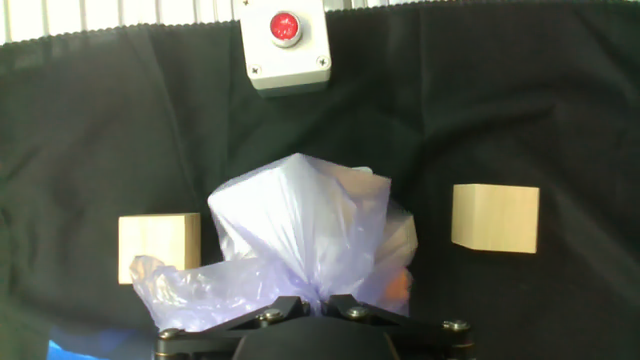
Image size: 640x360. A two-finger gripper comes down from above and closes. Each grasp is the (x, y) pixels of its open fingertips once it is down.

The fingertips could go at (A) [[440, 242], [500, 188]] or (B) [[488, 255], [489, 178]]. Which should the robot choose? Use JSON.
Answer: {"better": "B", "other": "finger_hits_object"}

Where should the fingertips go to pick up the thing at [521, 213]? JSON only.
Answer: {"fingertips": [[482, 254], [499, 179]]}

